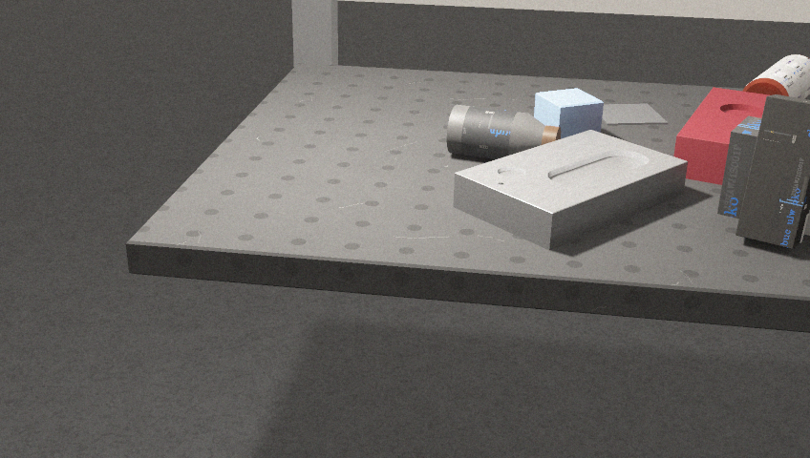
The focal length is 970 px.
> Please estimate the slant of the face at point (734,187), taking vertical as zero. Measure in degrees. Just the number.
0
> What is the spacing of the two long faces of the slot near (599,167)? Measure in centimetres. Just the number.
4
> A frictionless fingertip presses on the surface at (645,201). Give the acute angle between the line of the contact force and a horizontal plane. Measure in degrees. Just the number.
0
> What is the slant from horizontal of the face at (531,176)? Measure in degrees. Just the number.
0
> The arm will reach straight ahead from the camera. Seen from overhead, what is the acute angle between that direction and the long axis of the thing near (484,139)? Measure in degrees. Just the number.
71
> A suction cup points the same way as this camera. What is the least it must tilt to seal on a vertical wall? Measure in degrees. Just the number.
25
